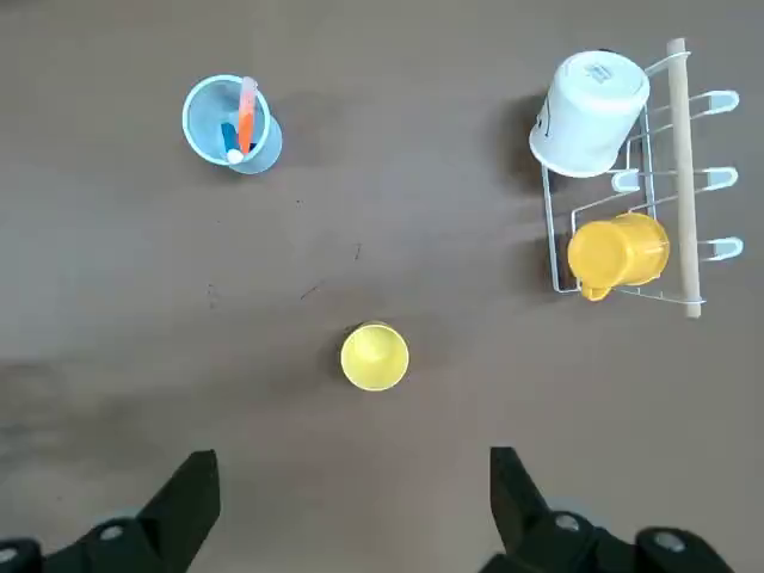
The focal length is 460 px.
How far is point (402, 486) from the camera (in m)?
0.622
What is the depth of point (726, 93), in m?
0.427
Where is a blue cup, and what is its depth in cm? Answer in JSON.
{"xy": [210, 106], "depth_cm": 49.7}
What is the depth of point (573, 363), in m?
0.604
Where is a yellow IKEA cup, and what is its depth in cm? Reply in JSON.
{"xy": [618, 251], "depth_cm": 42.9}
